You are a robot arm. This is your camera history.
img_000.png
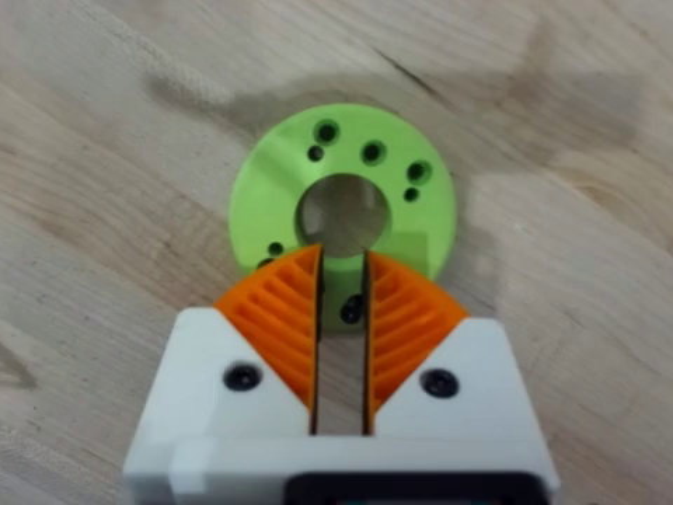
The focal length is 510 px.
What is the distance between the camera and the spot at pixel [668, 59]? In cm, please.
21.3 cm
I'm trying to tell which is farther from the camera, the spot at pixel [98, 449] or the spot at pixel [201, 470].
The spot at pixel [98, 449]
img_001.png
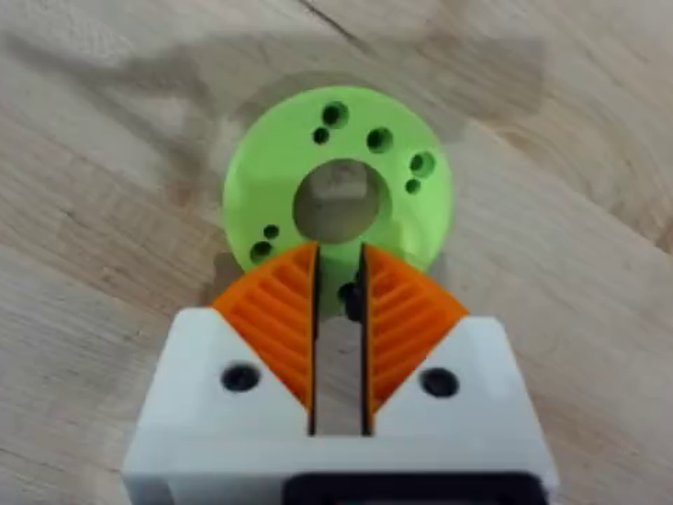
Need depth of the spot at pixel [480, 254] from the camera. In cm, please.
23.5 cm
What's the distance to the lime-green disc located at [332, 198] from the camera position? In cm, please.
21.6 cm
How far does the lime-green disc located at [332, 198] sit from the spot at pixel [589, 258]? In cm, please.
12.9 cm
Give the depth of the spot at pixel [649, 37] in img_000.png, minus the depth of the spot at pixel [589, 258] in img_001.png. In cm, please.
-3.6 cm
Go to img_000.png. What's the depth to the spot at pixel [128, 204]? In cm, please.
21.8 cm
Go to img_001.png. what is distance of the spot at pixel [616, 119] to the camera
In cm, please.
23.0 cm
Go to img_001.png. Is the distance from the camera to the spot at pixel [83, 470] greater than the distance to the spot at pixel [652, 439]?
No
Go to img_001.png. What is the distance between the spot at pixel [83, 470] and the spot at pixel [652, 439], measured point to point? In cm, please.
29.2 cm
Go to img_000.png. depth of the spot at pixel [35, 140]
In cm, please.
21.2 cm
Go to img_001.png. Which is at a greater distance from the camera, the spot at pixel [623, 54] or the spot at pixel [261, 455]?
The spot at pixel [623, 54]
